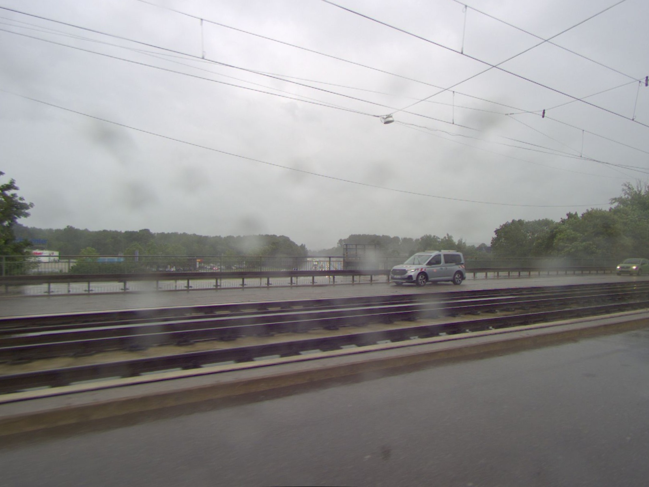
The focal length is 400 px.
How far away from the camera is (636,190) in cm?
7813

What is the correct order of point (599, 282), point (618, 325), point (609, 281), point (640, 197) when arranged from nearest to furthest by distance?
point (618, 325), point (599, 282), point (609, 281), point (640, 197)

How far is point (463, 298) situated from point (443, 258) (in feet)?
33.6

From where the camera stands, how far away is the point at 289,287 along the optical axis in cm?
1608

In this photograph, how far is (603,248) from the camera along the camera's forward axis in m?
53.4

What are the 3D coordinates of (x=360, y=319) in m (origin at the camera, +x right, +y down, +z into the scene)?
(0.71, 1.47, 7.97)

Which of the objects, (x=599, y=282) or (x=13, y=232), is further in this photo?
(x=13, y=232)

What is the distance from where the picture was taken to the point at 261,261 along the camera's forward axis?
929 inches

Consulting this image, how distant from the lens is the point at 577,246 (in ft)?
181

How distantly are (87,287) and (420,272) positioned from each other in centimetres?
1513

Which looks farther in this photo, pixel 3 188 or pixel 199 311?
pixel 3 188

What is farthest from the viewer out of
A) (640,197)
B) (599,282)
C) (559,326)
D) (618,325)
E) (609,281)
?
(640,197)

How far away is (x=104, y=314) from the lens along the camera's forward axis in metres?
8.32

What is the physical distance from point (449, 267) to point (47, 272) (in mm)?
18488

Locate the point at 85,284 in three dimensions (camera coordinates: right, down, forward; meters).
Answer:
(-9.72, 1.59, 15.93)

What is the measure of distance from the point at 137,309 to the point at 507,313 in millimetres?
7893

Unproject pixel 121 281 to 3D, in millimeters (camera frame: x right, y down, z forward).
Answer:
(-8556, 1525, 16529)

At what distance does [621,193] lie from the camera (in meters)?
79.1

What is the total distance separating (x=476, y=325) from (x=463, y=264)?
51.8ft

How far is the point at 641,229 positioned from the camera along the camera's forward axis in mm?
56803

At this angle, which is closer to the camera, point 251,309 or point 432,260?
point 251,309

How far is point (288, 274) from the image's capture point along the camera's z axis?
68.6 ft

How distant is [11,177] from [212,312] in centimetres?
1991
